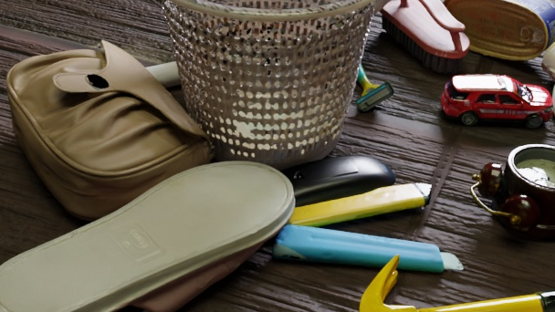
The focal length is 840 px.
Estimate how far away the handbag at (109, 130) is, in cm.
77.5
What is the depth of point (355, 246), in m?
0.703
